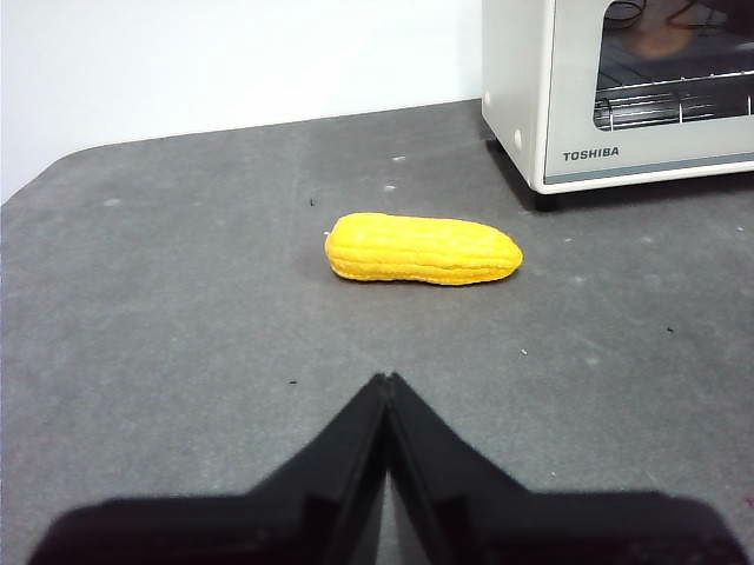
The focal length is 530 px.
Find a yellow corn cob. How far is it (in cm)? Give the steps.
Location: (368, 246)
Opposite edges: (325, 244), (522, 254)
Size in the image = sqrt((522 - 325)**2 + (254 - 244)**2) = 197 px
Physical size ~ 13.5 cm
Distance = focal length * physical size / size in the image = 530 * 13.5 / 197 = 36.3 cm
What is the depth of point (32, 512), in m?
0.25
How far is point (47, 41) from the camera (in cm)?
66.3
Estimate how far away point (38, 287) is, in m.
0.42
